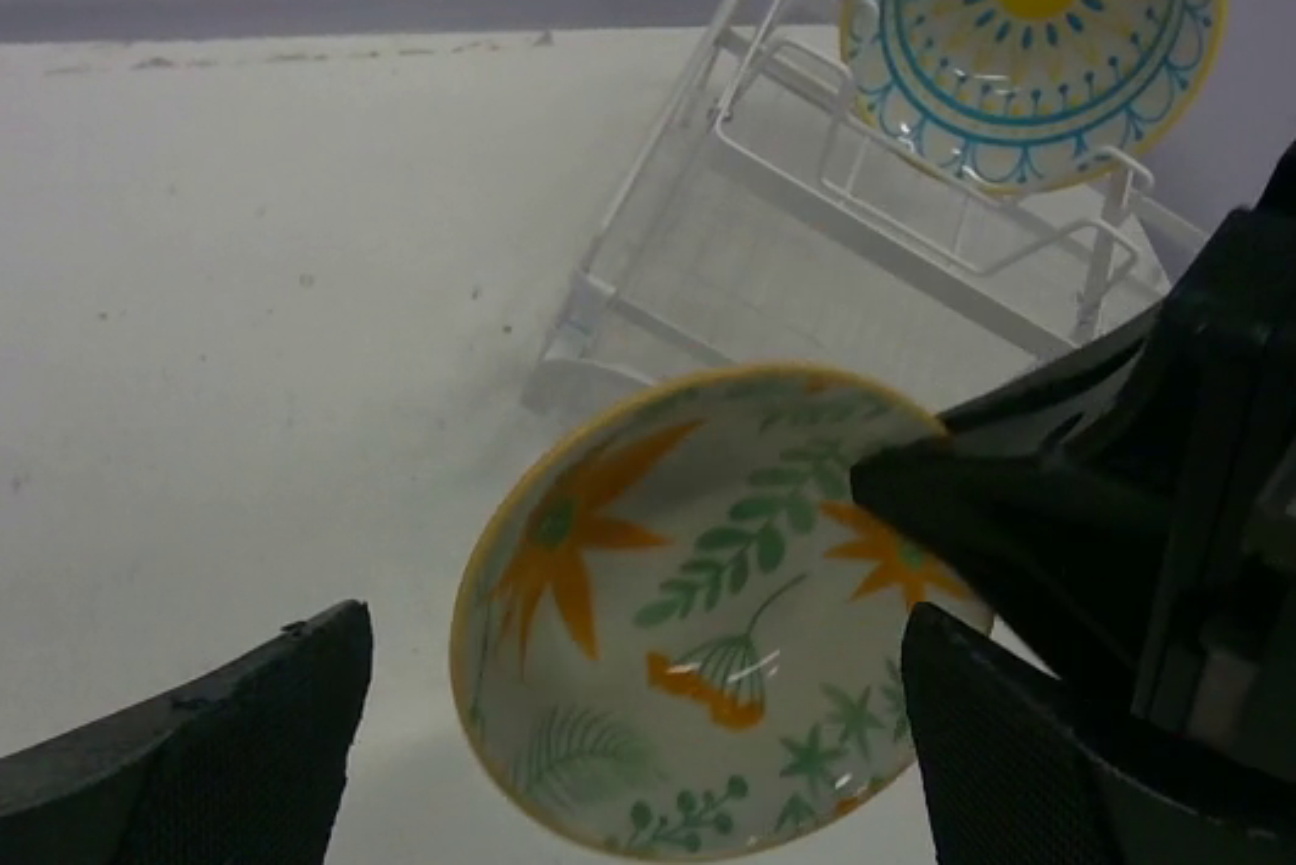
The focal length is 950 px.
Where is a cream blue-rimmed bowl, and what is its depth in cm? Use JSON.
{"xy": [1029, 47], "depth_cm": 35.5}
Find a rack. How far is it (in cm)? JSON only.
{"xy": [931, 291], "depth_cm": 33.1}
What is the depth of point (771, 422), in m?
0.209
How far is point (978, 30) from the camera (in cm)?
36.0
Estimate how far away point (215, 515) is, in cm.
45.1
